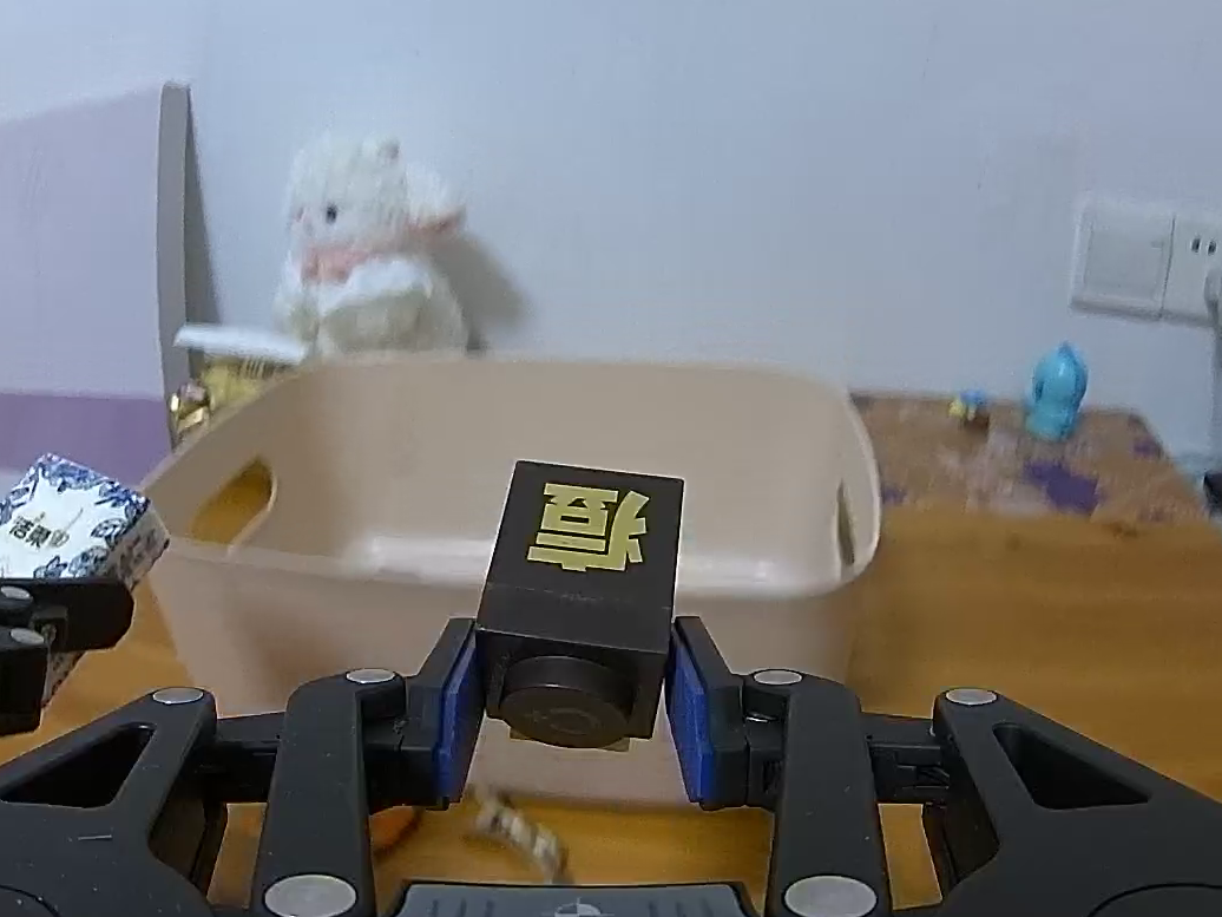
Input: Starting at the wall socket in the picture, which horizontal direction leads toward the white plush toy, left or right? Answer in JSON.
Output: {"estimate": "left"}
Input: After rotating the frame by 180°, which direction from the wall socket, right or left, would you look to find the blue-and-white tissue pack? Answer in JSON.
Output: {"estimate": "right"}
Input: If a function returns true when its first argument is farther from the camera, does `check(the blue-and-white tissue pack, the white plush toy)` return true? Answer in JSON.
Output: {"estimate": "no"}
Input: To tow the white plush toy further from the centre of the photo, which side of it should the rope be tied to, left or right? Answer in JSON.
Output: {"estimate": "left"}
Input: For a person standing where the camera is and facing the same way, which hand, right or left, is nearer to the blue-and-white tissue pack? Answer in JSON.
Output: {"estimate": "left"}
Input: If the beige tub located at x=395, y=623 were pushed to the right in the image, would it end up nearer the photo's centre? Answer in JSON.
Output: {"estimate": "yes"}
